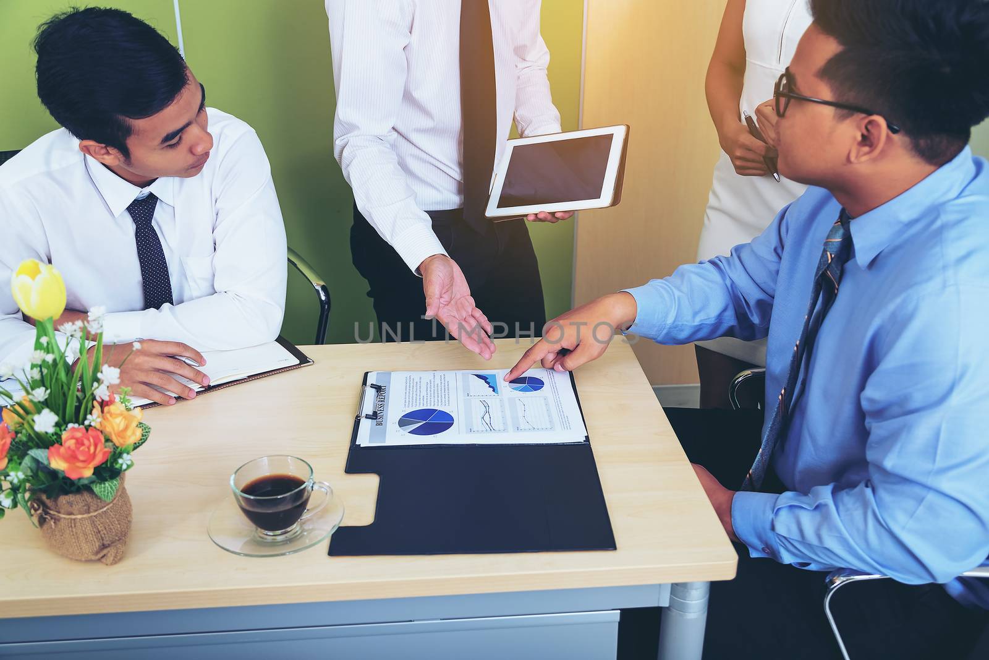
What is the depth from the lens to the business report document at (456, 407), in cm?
127.6
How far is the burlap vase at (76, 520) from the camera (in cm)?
92.6
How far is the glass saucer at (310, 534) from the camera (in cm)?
99.7
